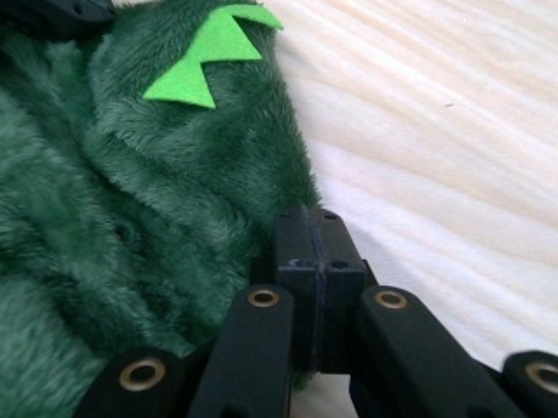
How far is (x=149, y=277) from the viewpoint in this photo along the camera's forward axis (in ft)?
0.285

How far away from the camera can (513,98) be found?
0.137 meters

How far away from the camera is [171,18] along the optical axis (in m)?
0.094

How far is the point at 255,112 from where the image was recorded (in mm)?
91

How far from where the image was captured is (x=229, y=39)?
9.2cm

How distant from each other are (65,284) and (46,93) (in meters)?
0.053

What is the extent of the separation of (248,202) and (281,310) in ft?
0.111

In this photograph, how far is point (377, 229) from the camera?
120 millimetres

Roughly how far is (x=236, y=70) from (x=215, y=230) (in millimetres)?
39

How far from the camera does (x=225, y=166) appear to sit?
9.1cm

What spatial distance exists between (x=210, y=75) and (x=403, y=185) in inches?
2.80

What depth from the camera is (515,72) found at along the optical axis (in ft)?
0.464

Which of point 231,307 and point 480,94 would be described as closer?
point 231,307

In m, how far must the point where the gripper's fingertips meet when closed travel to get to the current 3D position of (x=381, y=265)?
0.028

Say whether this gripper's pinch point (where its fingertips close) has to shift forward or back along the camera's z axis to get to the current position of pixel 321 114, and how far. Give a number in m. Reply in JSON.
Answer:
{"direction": "forward", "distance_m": 0.021}

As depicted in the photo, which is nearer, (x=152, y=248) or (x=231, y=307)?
(x=231, y=307)

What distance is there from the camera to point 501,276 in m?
0.116

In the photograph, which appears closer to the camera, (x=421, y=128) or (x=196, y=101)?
(x=196, y=101)

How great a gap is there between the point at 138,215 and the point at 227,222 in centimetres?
2.2

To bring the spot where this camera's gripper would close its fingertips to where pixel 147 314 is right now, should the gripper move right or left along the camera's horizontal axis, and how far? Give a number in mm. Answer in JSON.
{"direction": "left", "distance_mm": 34}

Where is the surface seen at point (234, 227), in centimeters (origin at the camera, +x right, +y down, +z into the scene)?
(-1.1, 0.4, 9.0)

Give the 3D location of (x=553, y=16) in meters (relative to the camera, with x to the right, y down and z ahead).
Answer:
(0.107, -0.075, 0.151)

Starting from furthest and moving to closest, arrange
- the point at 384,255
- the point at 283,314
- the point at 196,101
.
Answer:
the point at 384,255 → the point at 196,101 → the point at 283,314

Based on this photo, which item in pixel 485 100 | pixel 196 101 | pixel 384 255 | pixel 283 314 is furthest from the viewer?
pixel 485 100

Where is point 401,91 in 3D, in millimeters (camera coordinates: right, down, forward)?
(44, -42, 138)

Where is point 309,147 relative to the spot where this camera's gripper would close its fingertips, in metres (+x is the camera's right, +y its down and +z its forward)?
(0.005, -0.030, 0.017)

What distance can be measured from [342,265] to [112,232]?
0.169 feet
